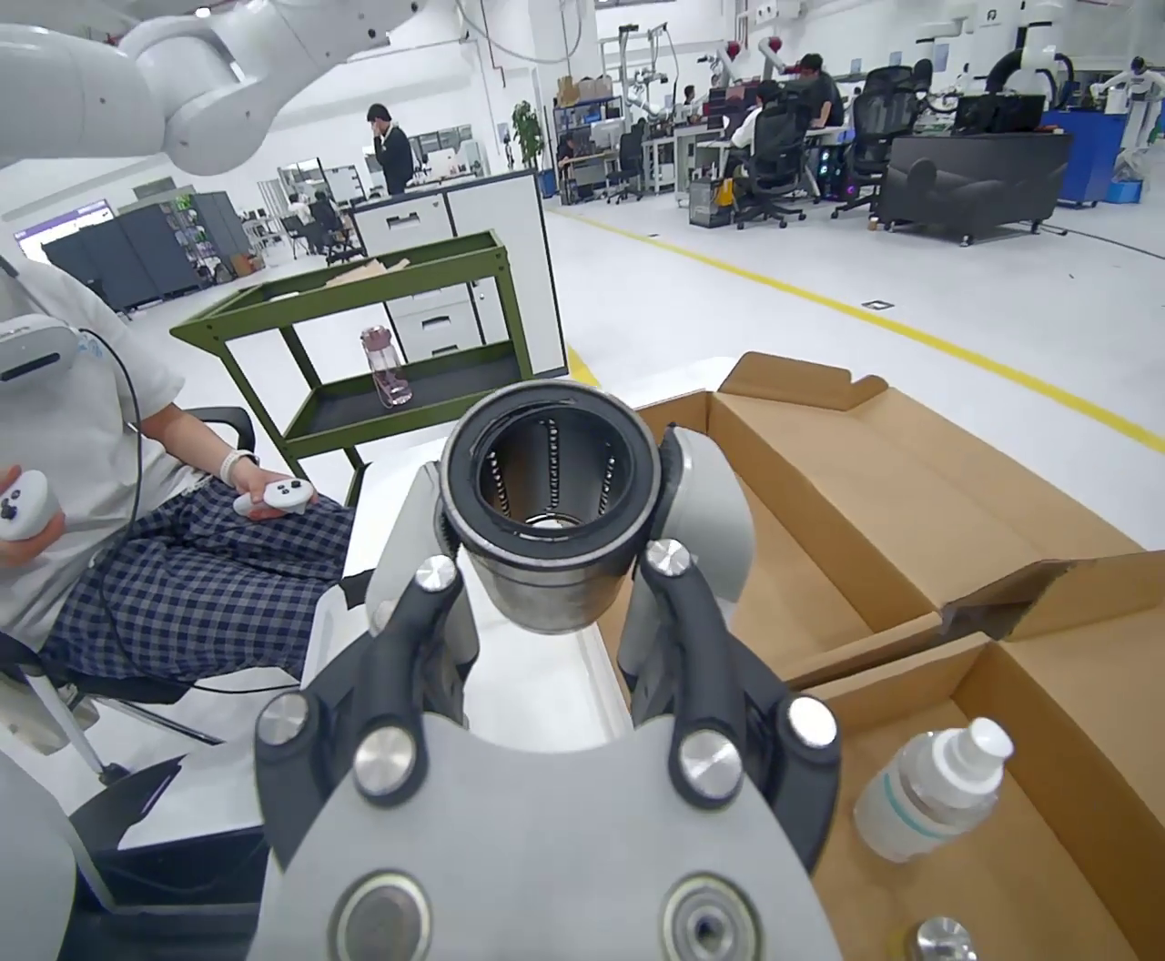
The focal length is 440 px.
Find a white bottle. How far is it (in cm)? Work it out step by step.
Location: (929, 787)
Endpoints: (909, 740), (960, 835)
Size in the image = sqrt((960 - 909)**2 + (835 - 740)**2) = 108 px
True size ~ 4.0 cm
Depth = focal length * true size / size in the image = 440 * 4.0 / 108 = 16.3 cm
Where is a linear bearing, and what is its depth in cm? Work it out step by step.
Location: (537, 584)
Endpoints: (466, 548), (657, 447)
Size in the image = sqrt((657 - 466)**2 + (548 - 447)**2) = 216 px
True size ~ 5.2 cm
Depth = focal length * true size / size in the image = 440 * 5.2 / 216 = 10.6 cm
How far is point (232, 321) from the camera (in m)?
0.836
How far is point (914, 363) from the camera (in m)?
1.695
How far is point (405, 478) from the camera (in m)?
0.619
